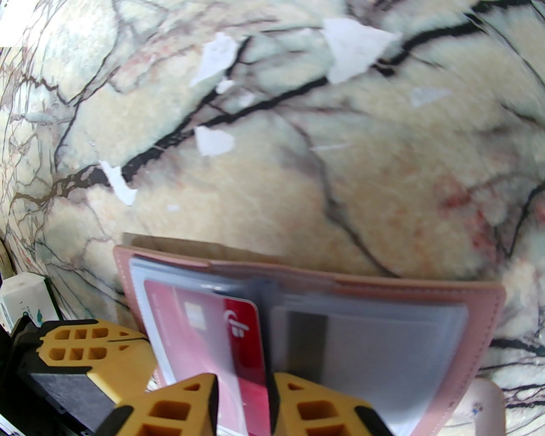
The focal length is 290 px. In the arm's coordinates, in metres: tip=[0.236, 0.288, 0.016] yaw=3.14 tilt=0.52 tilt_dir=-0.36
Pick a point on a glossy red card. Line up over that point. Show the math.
Glossy red card: at (238, 341)
Where the gripper would land: (256, 357)
Gap right in the image ≈ -0.007 m
Gap up in the image ≈ 0.005 m
Image right, in the arm's axes = (cos(yaw), sin(yaw)) = (cos(3.14), sin(3.14)) = (-1.000, 0.002)
Image up, in the arm's axes = (-sin(yaw), cos(yaw)) = (-0.002, -1.000)
Move = gap right × image right + gap up × image up = -0.007 × (-1.000, 0.002) + 0.005 × (-0.002, -1.000) = (0.007, -0.005) m
Target = tip + move = (0.236, 0.288) + (0.007, -0.005) = (0.243, 0.283) m
Distance to move = √(0.007² + (-0.005)²) = 0.009 m
Lined up to begin with (within 0.02 m)? 0.009 < 0.02, so yes
